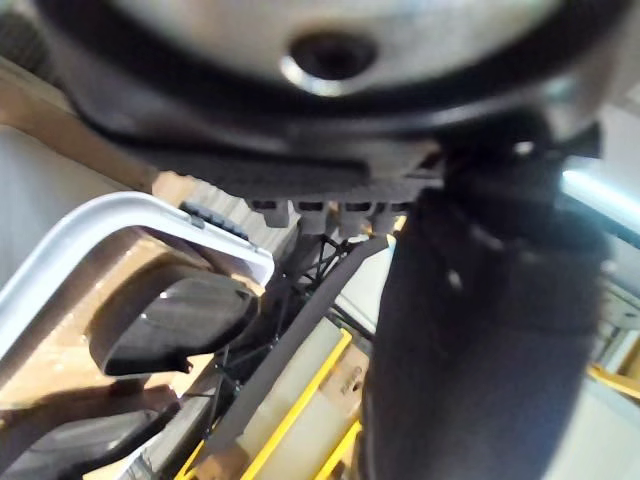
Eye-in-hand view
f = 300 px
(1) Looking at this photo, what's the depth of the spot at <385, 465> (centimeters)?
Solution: 6.5 centimeters
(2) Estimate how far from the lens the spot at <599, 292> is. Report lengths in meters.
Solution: 0.045 meters
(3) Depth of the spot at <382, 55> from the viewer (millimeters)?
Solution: 43 millimeters
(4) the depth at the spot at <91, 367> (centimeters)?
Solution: 37.3 centimeters
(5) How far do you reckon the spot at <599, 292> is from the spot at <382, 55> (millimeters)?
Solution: 47 millimeters
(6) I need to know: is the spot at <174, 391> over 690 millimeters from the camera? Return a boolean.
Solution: False
